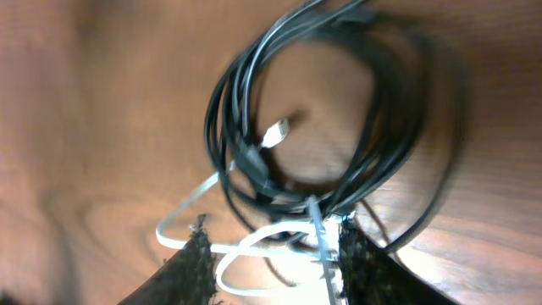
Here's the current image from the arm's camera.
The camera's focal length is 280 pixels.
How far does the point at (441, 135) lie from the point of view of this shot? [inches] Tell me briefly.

The camera is 5.8 in from the point at (441, 135).

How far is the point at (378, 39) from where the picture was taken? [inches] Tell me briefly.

Approximately 6.3 in.

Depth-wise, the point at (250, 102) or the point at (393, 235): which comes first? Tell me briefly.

The point at (393, 235).

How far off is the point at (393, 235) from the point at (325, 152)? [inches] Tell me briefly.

Best guess: 2.5 in.

